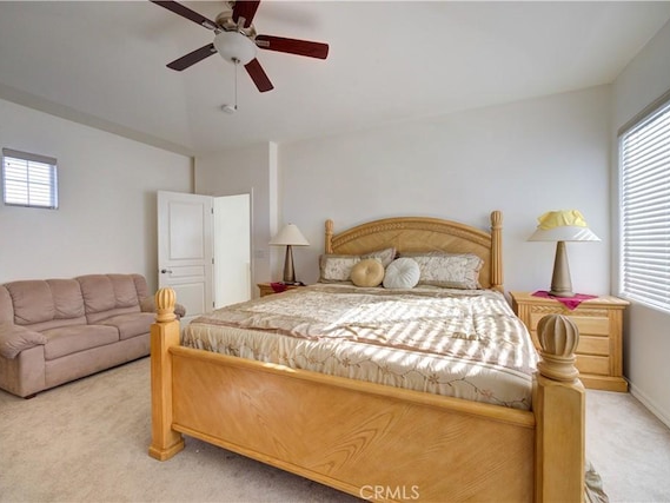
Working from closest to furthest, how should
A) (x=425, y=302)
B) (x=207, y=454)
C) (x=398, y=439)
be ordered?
(x=398, y=439) → (x=207, y=454) → (x=425, y=302)

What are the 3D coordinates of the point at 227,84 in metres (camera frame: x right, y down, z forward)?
(-1.07, -1.67, 3.04)

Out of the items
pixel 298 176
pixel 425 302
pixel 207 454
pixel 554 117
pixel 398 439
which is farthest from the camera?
pixel 298 176

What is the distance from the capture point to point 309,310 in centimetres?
202

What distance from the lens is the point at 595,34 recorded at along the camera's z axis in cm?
222

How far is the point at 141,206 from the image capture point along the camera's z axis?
168 inches

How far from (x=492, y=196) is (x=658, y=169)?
122 cm

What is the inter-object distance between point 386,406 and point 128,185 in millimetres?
4404

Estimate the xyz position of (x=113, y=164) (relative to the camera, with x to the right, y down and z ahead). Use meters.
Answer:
(-2.85, -1.12, 3.92)

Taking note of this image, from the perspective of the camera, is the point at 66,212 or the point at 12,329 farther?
the point at 66,212

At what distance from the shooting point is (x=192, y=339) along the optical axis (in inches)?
68.8

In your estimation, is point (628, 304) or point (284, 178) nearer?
point (628, 304)

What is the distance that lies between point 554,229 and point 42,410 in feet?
14.0

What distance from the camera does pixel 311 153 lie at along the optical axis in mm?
4120

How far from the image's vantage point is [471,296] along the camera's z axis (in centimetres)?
255

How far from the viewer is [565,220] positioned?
2.57 meters

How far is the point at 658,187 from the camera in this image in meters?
2.23

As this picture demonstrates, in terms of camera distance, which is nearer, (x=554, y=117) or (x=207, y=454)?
(x=207, y=454)

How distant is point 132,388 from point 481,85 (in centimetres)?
417

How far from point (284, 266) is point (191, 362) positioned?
2.60 meters

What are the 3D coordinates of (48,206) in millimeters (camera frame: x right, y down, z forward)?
(-3128, -490, 3325)

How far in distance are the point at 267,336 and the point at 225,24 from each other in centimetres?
190

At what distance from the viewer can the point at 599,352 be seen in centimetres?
250
